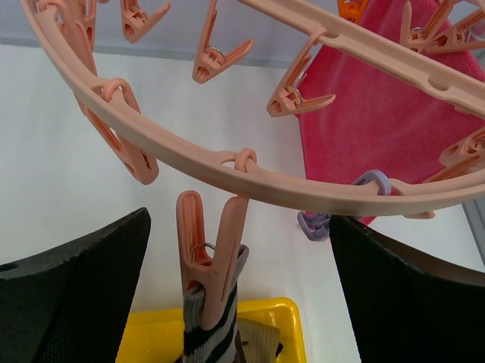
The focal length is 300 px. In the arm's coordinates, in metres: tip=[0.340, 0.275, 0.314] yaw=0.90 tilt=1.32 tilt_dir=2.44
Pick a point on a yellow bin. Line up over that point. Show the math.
Yellow bin: pixel (154, 333)
Where the gripper would land: (237, 216)
Error right in the picture ≈ -0.071 m
Error up in the picture ≈ -0.062 m
Picture right, in the arm's axes = (cos(yaw), sin(yaw)) = (cos(0.90), sin(0.90)) = (0.622, 0.783)
Picture up, in the arm's axes = (-sin(yaw), cos(yaw)) = (-0.783, 0.622)
Move = error right × picture right + error up × picture up = -0.071 × (0.622, 0.783) + (-0.062) × (-0.783, 0.622) = (0.004, -0.094) m
New position = tip + move = (0.340, 0.275) + (0.004, -0.094) = (0.344, 0.181) m
Distance to move = √(0.004² + (-0.094)²) = 0.094 m
Lined up before moving (within 0.02 m)? 0.094 ≥ 0.02, so no
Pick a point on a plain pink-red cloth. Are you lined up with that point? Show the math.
Plain pink-red cloth: pixel (383, 125)
Where the gripper would land: (237, 216)
Error right in the picture ≈ 0.192 m
Error up in the picture ≈ 0.169 m
Picture right, in the arm's axes = (cos(yaw), sin(yaw)) = (cos(0.90), sin(0.90)) = (0.622, 0.783)
Picture up, in the arm's axes = (-sin(yaw), cos(yaw)) = (-0.783, 0.622)
Move = error right × picture right + error up × picture up = 0.192 × (0.622, 0.783) + 0.169 × (-0.783, 0.622) = (-0.013, 0.255) m
New position = tip + move = (0.340, 0.275) + (-0.013, 0.255) = (0.327, 0.530) m
Distance to move = √((-0.013)² + 0.255²) = 0.255 m
Lined up (within 0.02 m)? 0.255 ≥ 0.02, so no
